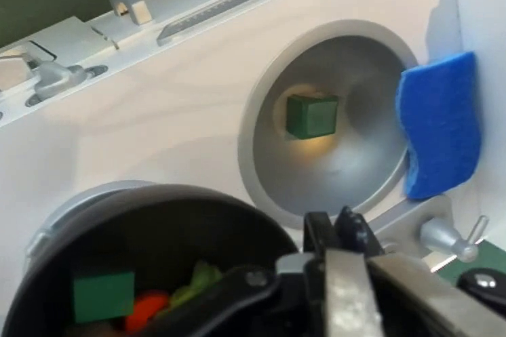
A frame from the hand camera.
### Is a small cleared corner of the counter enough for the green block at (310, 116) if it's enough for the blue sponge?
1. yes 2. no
1.

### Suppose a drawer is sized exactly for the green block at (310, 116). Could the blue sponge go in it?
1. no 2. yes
1.

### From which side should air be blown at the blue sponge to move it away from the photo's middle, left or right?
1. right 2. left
2.

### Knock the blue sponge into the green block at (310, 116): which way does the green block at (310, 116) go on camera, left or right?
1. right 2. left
2.

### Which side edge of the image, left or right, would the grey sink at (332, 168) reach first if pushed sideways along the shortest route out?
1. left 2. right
2.

